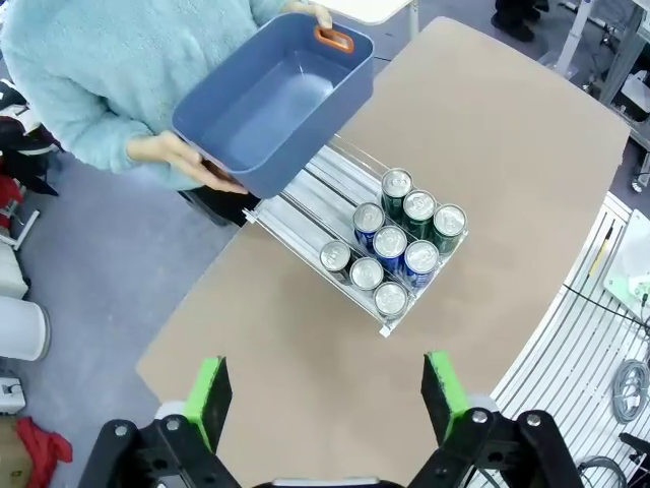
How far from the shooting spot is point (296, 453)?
62.0cm

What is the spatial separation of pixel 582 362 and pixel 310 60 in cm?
85.1

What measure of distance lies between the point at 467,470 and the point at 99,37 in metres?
0.597

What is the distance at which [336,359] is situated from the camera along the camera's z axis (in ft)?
2.150

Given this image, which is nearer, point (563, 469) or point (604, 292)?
point (563, 469)

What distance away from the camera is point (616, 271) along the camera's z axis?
0.681 meters

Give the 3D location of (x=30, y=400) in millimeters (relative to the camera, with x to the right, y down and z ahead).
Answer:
(-2020, 1050, 1748)

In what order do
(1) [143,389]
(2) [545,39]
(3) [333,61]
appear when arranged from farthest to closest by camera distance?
(2) [545,39]
(1) [143,389]
(3) [333,61]

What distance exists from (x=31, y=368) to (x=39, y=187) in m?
1.250

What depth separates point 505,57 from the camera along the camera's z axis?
0.755m

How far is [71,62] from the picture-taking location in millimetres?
396

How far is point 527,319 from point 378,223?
13.53 inches

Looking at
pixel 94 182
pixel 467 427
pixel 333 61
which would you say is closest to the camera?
pixel 467 427

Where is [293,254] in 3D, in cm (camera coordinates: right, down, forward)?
(-6.5, 1.6, 72.5)

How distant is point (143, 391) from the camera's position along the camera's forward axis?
5.315 ft

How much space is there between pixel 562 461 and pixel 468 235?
0.637 metres

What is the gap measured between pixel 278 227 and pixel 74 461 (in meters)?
2.152

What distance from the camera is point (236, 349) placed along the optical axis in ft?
2.290

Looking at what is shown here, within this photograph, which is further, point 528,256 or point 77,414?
point 77,414

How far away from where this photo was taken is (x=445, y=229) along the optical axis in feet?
1.762

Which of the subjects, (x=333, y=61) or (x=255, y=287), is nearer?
(x=333, y=61)

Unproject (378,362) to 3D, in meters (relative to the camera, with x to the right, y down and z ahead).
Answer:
(0.096, 0.210, 0.639)

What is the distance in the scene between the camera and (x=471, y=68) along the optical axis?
762mm
